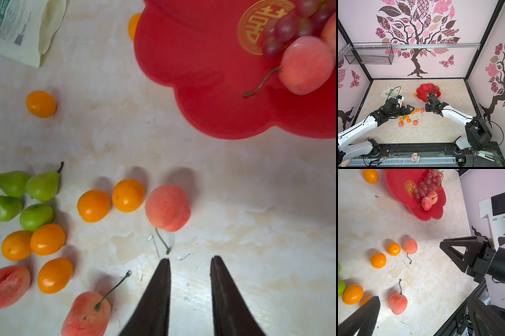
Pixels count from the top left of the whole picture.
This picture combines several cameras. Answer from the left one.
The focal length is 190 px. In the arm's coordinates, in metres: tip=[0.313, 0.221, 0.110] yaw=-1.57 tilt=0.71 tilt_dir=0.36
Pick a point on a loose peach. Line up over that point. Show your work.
Loose peach: at (167, 208)
Spot straight below the gripper: (217, 233)
Error right in the image ≈ -0.035 m
Error up in the image ≈ 0.024 m
Image right, in the arm's axes = (cos(yaw), sin(yaw)) = (cos(-1.57), sin(-1.57)) = (0.001, -1.000)
Image up, in the arm's axes = (-sin(yaw), cos(yaw)) = (1.000, 0.001)
Move = error right · image right + error up · image up = -0.035 · (0.001, -1.000) + 0.024 · (1.000, 0.001) = (0.024, 0.035) m
Target = tip + move = (0.313, 0.221) + (0.024, 0.035) = (0.337, 0.256) m
Distance to move = √(0.024² + 0.035²) = 0.042 m
Lined up before moving (within 0.02 m)? 0.042 ≥ 0.02, so no
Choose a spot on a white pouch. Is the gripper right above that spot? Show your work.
White pouch: at (12, 26)
Spot straight below the gripper: (217, 233)
Error right in the image ≈ -0.306 m
Error up in the image ≈ 0.280 m
Image right, in the arm's axes = (cos(yaw), sin(yaw)) = (cos(-1.57), sin(-1.57)) = (0.001, -1.000)
Image up, in the arm's axes = (-sin(yaw), cos(yaw)) = (1.000, 0.001)
Move = error right · image right + error up · image up = -0.306 · (0.001, -1.000) + 0.280 · (1.000, 0.001) = (0.280, 0.306) m
Target = tip + move = (0.313, 0.221) + (0.280, 0.306) = (0.593, 0.527) m
Distance to move = √(0.280² + 0.306²) = 0.415 m
Lined up (within 0.02 m)? 0.415 ≥ 0.02, so no
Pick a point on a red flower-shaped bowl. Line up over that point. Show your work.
Red flower-shaped bowl: at (219, 87)
Spot straight below the gripper: (217, 233)
Error right in the image ≈ 0.009 m
Error up in the image ≈ 0.136 m
Image right, in the arm's axes = (cos(yaw), sin(yaw)) = (cos(-1.57), sin(-1.57)) = (0.001, -1.000)
Image up, in the arm's axes = (-sin(yaw), cos(yaw)) = (1.000, 0.001)
Move = error right · image right + error up · image up = 0.009 · (0.001, -1.000) + 0.136 · (1.000, 0.001) = (0.136, -0.009) m
Target = tip + move = (0.313, 0.221) + (0.136, -0.009) = (0.449, 0.212) m
Distance to move = √(0.136² + (-0.009)²) = 0.136 m
Lined up before moving (within 0.02 m)? 0.136 ≥ 0.02, so no
